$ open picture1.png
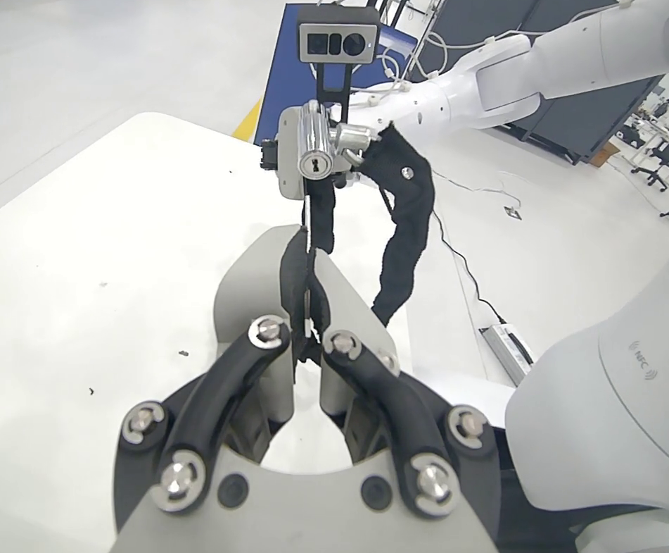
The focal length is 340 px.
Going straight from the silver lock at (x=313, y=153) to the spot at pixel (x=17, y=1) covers 395.4 centimeters.
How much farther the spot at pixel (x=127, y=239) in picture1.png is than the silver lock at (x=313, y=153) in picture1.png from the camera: 27.7 centimeters.
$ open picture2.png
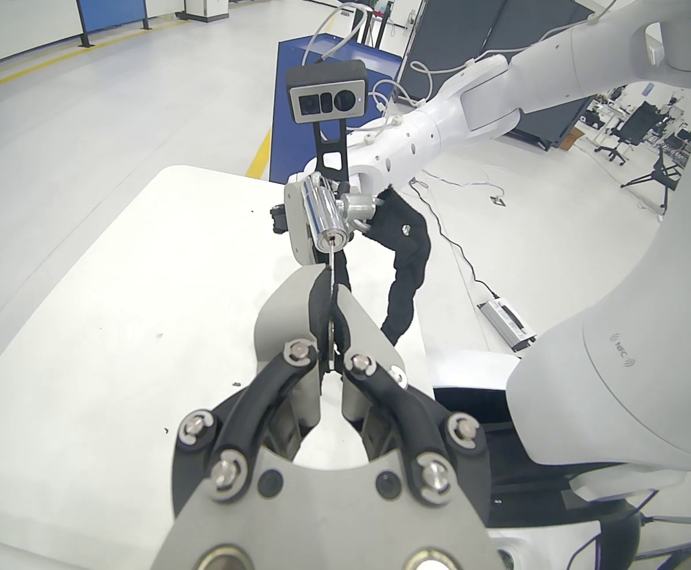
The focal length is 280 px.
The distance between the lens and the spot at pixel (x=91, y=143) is 164.7 centimeters.
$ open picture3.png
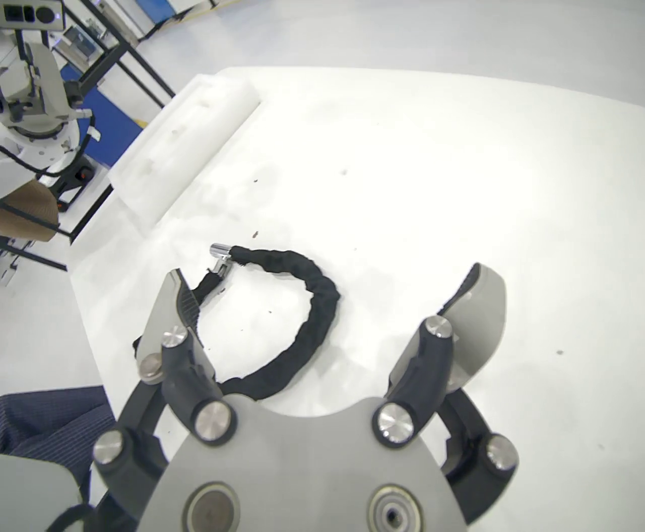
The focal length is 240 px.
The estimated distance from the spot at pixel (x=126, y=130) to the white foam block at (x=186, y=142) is 189.5 centimeters.
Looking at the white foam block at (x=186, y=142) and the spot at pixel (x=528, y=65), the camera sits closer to the white foam block at (x=186, y=142).
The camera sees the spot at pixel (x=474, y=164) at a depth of 23.3 centimeters.
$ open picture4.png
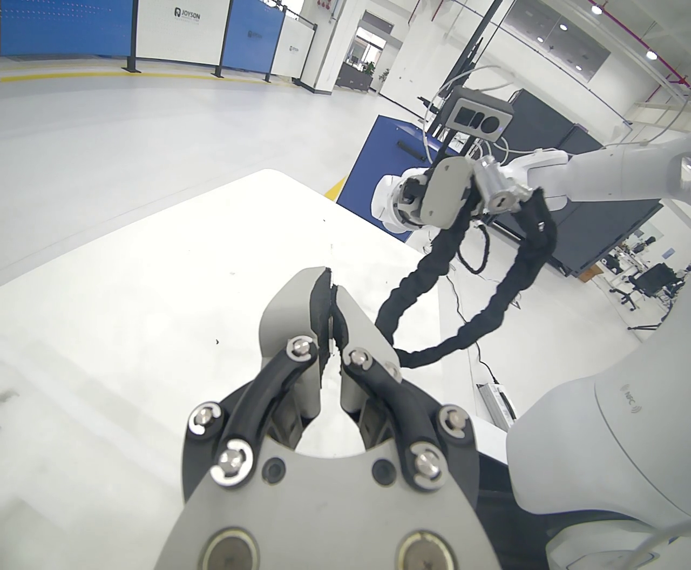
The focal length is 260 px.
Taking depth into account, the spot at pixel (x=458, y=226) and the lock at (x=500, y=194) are 4.3 centimeters apart.
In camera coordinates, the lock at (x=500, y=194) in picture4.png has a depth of 17.1 centimeters.
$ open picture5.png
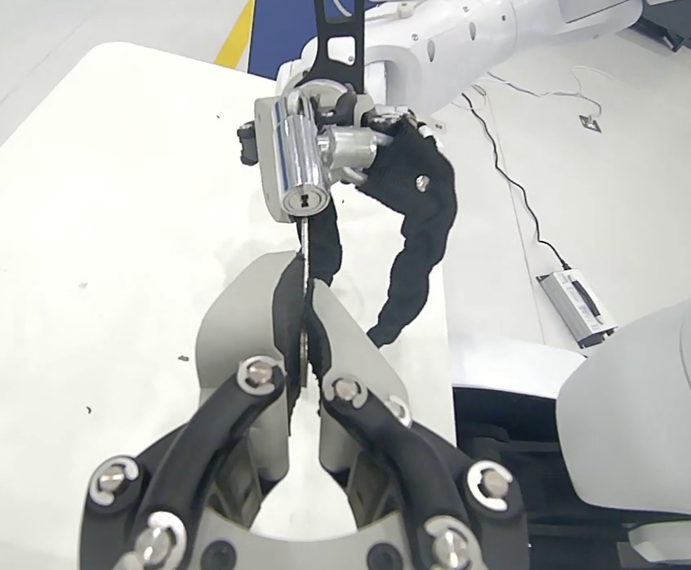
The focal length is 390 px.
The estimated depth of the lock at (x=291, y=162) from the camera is 12.2 centimeters.
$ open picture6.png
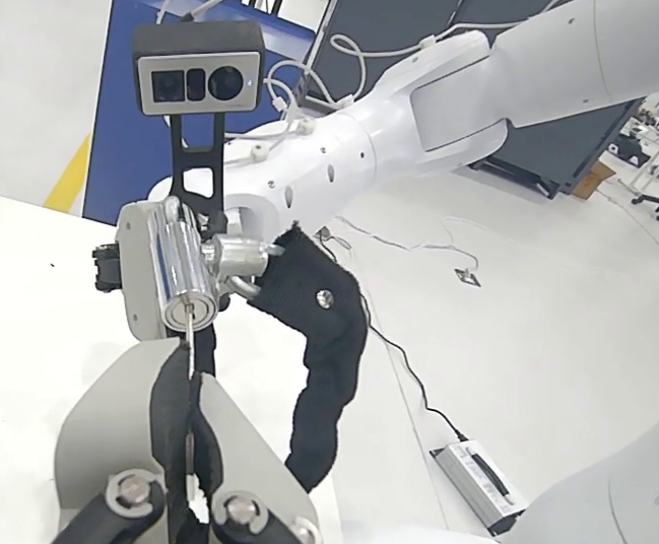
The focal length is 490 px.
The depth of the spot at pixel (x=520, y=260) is 340.3 centimeters.
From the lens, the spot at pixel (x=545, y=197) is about 490.4 centimeters away.
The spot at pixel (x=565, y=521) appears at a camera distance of 41.2 centimeters.
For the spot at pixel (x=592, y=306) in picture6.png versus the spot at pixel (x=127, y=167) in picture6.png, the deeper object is the spot at pixel (x=592, y=306) in picture6.png.
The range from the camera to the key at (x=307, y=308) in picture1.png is 12.0 centimeters.
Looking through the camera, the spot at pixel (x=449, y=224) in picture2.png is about 204.5 centimeters away.
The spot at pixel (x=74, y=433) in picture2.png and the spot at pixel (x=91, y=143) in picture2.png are 222.3 centimeters apart.
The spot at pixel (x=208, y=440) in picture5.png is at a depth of 7.5 centimeters.
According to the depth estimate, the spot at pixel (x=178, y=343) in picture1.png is 37.2 centimeters from the camera.
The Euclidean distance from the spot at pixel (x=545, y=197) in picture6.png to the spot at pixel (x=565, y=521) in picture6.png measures 482.9 centimeters.
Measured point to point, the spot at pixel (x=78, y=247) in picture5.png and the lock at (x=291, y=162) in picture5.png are 39.3 centimeters apart.
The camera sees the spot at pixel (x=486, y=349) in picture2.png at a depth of 133.0 centimeters.
